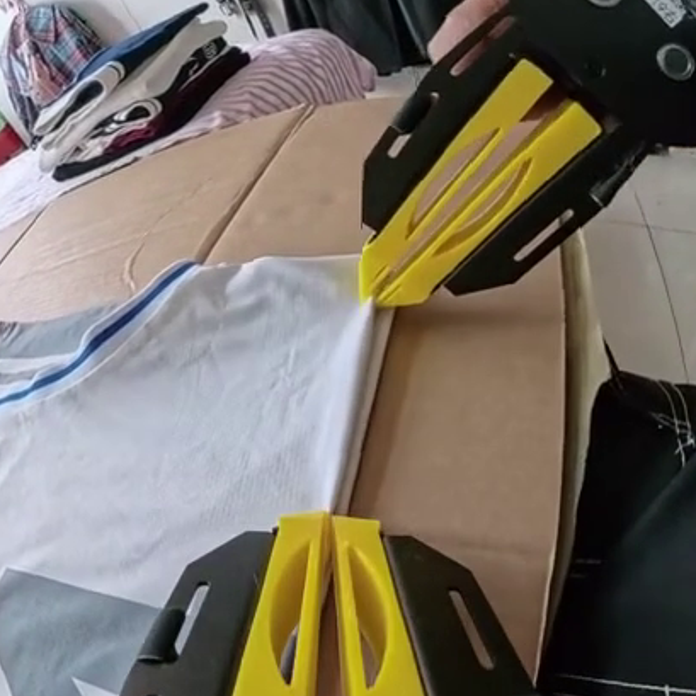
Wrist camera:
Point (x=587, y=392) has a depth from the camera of 26.4 centimetres.
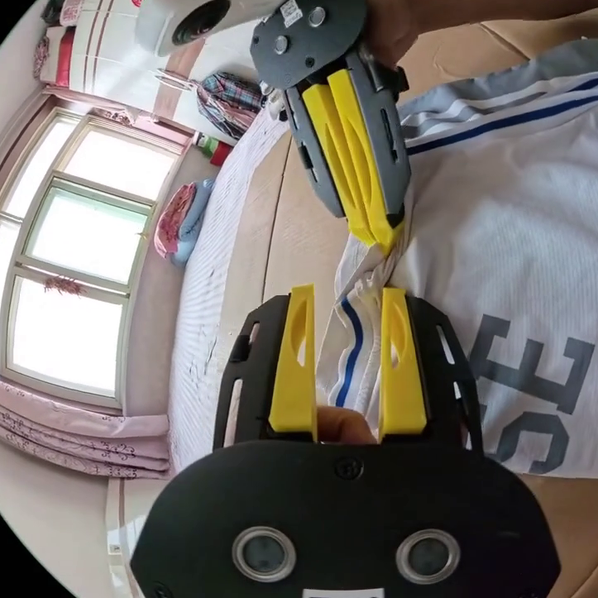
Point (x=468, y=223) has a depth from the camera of 17.1 centimetres.
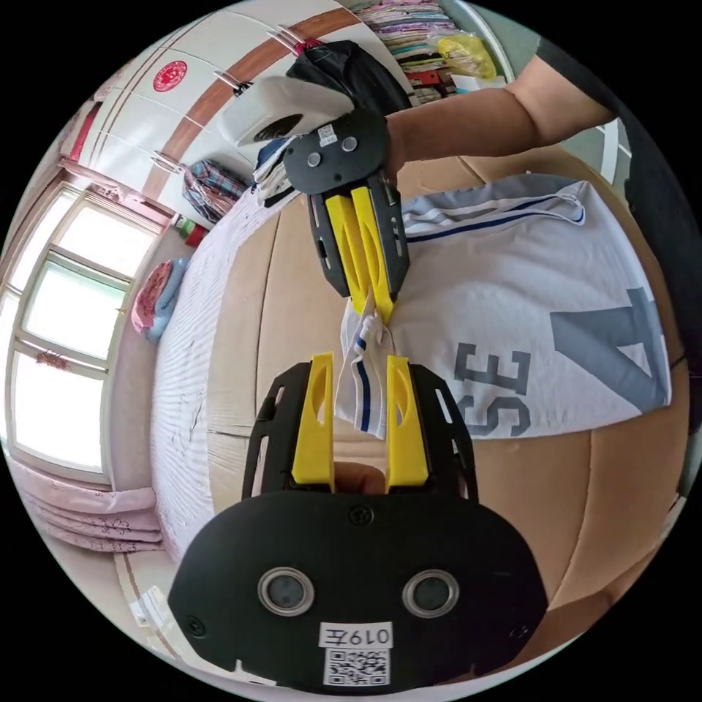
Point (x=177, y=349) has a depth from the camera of 108.9 centimetres.
